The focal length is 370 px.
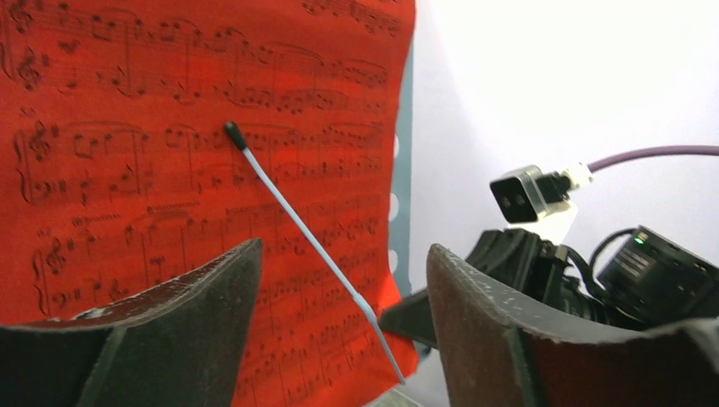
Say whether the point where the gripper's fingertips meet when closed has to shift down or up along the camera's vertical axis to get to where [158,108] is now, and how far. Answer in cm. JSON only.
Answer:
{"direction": "up", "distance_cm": 5.4}

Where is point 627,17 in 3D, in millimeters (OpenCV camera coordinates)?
(378, -264, 508)

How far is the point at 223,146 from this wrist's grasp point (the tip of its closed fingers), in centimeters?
7.0

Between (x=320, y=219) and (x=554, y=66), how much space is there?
540mm

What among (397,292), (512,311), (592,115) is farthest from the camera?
(592,115)

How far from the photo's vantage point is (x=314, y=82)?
0.625 feet

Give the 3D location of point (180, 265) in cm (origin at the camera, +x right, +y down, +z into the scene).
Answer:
(-7.4, 2.5, 15.1)

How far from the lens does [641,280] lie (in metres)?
0.257

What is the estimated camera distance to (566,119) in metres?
0.573

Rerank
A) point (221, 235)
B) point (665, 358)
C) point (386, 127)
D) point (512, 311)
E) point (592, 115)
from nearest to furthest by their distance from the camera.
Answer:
point (665, 358)
point (512, 311)
point (221, 235)
point (386, 127)
point (592, 115)

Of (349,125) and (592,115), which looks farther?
(592,115)

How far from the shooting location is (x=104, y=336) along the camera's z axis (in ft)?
0.189

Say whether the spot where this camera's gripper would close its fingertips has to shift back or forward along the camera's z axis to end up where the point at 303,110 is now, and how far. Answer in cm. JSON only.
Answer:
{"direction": "forward", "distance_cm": 4.0}

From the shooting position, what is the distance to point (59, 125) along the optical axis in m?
0.118

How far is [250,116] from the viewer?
6.65 inches

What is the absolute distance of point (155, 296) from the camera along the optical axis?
0.087 metres

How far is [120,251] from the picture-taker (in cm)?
13.5

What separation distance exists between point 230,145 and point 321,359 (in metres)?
0.132

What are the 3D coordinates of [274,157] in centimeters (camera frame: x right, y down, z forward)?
(-4.1, -2.4, 18.1)

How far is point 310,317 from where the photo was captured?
20.7cm

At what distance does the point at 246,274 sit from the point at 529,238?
204 millimetres

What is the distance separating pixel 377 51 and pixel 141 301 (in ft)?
0.598

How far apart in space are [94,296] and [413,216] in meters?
0.669

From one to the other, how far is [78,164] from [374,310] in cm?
18.4

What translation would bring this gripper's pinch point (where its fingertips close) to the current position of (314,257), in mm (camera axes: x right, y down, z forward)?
(-18, 11, 56)

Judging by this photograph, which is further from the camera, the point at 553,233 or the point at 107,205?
the point at 553,233

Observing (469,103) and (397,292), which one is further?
(469,103)
